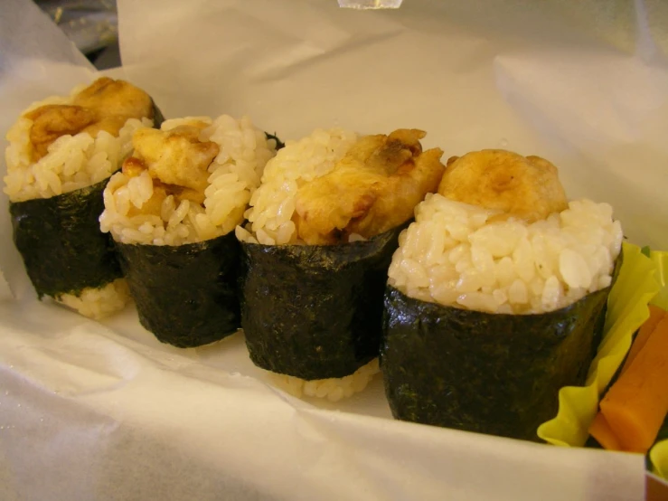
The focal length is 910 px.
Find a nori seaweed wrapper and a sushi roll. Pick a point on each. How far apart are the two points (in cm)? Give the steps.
Nori seaweed wrapper: pixel (485, 362), depth ~ 22.0 cm
Sushi roll: pixel (494, 297), depth ~ 21.6 cm
Difference across the image ~ 1.6 cm
Depth difference = 22.0 - 21.6 = 0.4 cm
Straight-line distance = sqrt(difference across the image**2 + depth difference**2) = sqrt(1.6**2 + 0.4**2) = 1.6 cm
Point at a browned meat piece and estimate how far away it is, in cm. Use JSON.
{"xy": [369, 189], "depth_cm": 24.2}
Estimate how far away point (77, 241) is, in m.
0.302
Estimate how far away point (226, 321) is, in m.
0.285
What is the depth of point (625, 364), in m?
0.237
